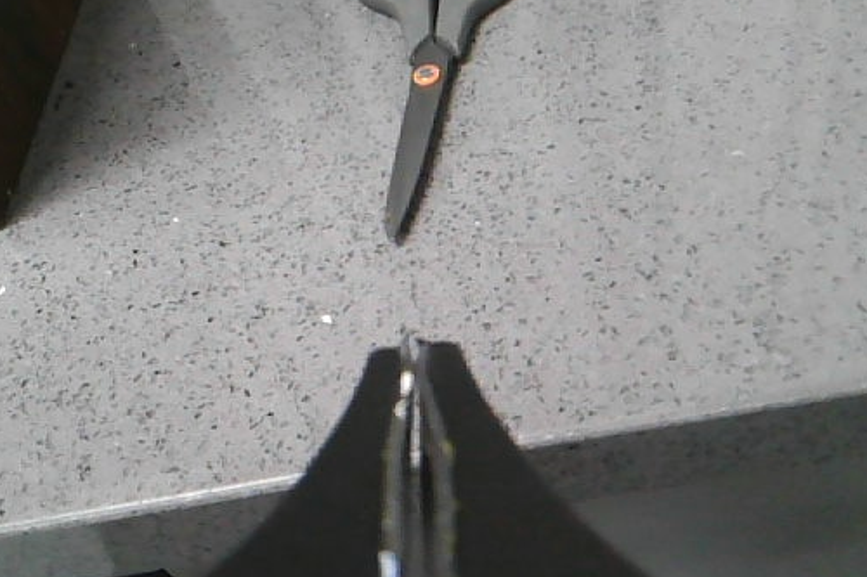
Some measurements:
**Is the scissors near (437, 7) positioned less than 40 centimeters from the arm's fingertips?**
yes

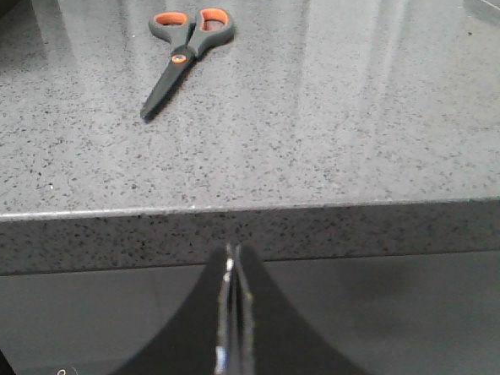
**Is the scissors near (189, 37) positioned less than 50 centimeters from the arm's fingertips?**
yes

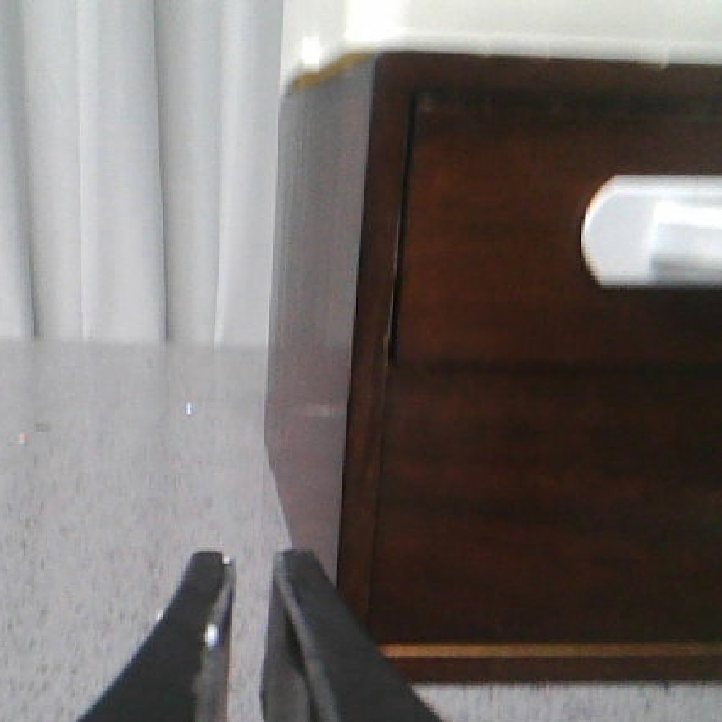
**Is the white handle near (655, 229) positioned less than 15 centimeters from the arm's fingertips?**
no

